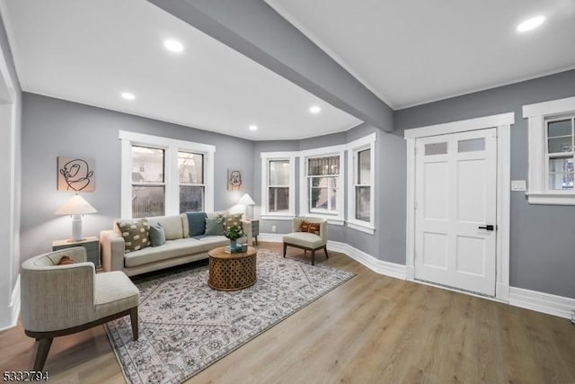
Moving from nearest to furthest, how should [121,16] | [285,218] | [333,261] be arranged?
[121,16]
[333,261]
[285,218]

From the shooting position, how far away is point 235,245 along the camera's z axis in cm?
336

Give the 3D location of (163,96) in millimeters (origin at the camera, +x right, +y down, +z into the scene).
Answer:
(-1712, -1310, 3342)

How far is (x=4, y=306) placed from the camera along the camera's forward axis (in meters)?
2.29

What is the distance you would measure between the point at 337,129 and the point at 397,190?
1.96 meters

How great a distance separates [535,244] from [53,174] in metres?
6.10

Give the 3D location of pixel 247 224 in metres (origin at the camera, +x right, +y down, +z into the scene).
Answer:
(-0.78, 0.63, 4.73)

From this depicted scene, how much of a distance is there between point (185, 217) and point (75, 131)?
2022mm

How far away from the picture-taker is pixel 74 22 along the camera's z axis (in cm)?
186

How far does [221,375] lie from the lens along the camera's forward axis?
1741 millimetres

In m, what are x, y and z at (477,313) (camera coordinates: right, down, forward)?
(2.07, 1.32, 2.64)

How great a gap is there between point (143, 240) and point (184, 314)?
5.05ft

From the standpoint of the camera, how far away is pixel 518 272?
111 inches

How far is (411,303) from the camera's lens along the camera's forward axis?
2865 mm

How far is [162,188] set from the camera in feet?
14.9

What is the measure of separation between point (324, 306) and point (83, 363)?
2194 millimetres

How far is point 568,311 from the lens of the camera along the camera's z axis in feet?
8.31

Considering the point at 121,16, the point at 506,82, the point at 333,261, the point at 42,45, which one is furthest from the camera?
the point at 333,261

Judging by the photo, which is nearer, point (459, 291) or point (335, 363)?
point (335, 363)

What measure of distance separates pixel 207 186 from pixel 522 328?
16.7 ft

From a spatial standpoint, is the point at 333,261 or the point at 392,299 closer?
the point at 392,299

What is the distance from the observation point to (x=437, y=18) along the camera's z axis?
70.7 inches

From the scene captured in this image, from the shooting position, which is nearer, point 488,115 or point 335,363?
point 335,363
